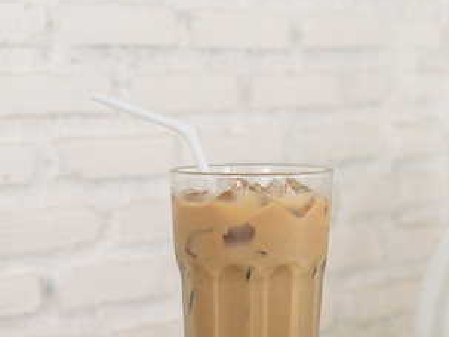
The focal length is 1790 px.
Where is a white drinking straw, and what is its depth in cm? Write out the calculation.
Location: (162, 122)
Edges: (94, 94), (209, 165)
Size in pixels = √((209 − 94)² + (165 − 94)²) = 135 px
Physical size ≈ 8.1 cm
Distance = focal length × physical size ÷ size in pixels = 1790 × 8.1 ÷ 135 = 107.4 cm
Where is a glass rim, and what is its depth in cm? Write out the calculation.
Location: (254, 169)
Edges: (171, 171), (332, 169)
Size in pixels = √((332 − 171)² + (171 − 169)²) = 161 px
Physical size ≈ 9.9 cm
Distance = focal length × physical size ÷ size in pixels = 1790 × 9.9 ÷ 161 = 110.1 cm
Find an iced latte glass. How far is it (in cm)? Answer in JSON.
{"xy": [251, 290], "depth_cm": 102.3}
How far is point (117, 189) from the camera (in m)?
1.522
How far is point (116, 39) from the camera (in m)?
1.501
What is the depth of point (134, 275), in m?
1.547
